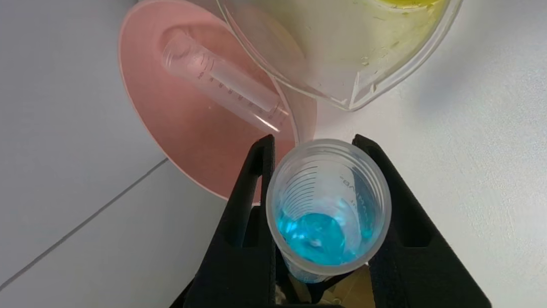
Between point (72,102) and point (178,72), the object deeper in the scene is point (72,102).
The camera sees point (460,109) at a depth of 198mm.
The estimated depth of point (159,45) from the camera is 244mm.
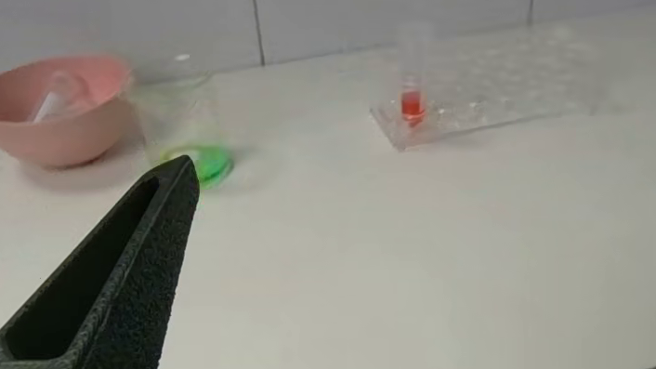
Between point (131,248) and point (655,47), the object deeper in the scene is point (655,47).
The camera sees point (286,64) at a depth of 796mm.
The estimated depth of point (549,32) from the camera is 827mm.
